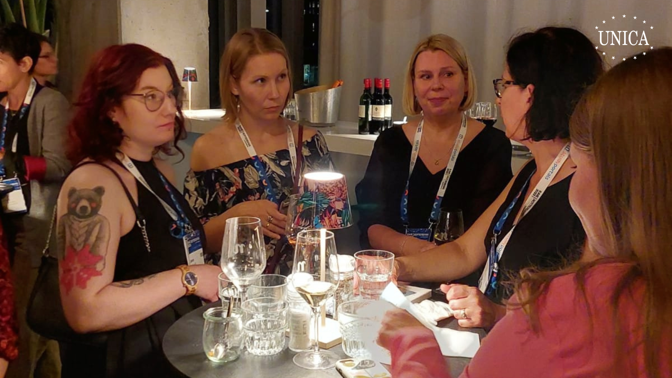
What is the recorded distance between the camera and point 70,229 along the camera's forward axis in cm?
151

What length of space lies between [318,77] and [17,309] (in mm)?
2385

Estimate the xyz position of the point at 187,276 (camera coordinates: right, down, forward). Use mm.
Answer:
(-414, 245, 1646)

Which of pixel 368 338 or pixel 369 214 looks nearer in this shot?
pixel 368 338

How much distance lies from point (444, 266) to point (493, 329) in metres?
1.06

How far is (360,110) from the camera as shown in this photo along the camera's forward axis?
340 centimetres

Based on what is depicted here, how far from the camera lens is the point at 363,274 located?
1557mm

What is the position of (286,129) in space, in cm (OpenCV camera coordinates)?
(-21, -25, 248)

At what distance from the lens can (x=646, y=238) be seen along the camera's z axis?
31.0 inches

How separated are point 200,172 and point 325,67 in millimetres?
2001

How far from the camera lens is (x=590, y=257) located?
1218 millimetres

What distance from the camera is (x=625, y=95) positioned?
2.65 feet

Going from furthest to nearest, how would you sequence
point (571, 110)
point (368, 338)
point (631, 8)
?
point (631, 8) → point (571, 110) → point (368, 338)

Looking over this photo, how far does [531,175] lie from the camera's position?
1.84m

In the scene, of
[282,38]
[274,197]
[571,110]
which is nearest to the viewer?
[571,110]

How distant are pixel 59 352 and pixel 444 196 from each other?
6.54 ft

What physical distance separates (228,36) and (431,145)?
2.56 m

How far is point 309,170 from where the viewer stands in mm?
2443

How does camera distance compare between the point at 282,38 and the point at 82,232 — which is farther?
the point at 282,38

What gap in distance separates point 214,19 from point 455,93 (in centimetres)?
270

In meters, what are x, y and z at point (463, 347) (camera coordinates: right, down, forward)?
(0.30, 0.37, 1.39)

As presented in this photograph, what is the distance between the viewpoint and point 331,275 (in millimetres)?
1460

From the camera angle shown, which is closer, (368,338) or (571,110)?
(368,338)
